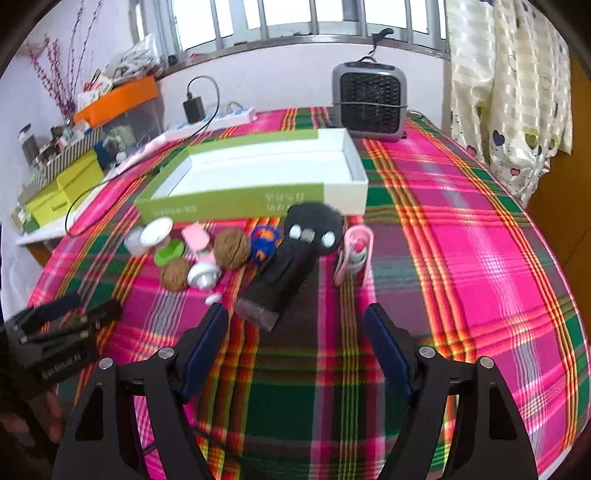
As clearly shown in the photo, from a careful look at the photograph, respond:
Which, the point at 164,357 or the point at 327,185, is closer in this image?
the point at 164,357

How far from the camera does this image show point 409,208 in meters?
0.202

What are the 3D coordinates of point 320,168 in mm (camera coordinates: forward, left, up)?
(263, -32, 96)

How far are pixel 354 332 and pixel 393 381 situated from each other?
0.060m

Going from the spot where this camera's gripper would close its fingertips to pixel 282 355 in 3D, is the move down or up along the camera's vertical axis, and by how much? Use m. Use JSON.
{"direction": "down", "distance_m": 0.027}

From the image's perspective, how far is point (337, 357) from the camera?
0.392 feet

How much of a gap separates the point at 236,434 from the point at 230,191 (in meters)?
0.181

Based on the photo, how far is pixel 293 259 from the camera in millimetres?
148

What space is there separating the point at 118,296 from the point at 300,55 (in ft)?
2.194

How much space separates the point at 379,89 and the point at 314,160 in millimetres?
156

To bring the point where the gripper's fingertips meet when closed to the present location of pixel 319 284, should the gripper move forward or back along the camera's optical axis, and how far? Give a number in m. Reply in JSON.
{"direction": "forward", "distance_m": 0.027}

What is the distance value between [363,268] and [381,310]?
2.44 inches

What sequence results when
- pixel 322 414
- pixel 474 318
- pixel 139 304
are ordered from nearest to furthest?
1. pixel 322 414
2. pixel 474 318
3. pixel 139 304

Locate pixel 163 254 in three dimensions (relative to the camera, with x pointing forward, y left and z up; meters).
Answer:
(0.184, 0.119, -0.006)

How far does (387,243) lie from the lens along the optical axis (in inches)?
6.87

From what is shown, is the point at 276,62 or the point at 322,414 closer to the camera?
the point at 322,414

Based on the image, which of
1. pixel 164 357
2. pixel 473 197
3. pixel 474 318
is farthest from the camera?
pixel 473 197

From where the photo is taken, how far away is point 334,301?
14.5 centimetres

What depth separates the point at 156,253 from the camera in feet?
0.623

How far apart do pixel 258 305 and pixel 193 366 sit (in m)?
0.062

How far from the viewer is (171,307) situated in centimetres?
15.2

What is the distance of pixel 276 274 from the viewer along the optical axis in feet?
0.454

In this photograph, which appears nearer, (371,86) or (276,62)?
(371,86)

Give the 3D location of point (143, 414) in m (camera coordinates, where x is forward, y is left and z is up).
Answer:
(0.093, 0.099, -0.109)

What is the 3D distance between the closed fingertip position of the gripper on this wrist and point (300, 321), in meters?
0.014

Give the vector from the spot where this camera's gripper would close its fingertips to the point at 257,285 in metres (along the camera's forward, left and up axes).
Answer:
(0.007, 0.023, 0.013)

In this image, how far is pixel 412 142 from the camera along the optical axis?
0.324m
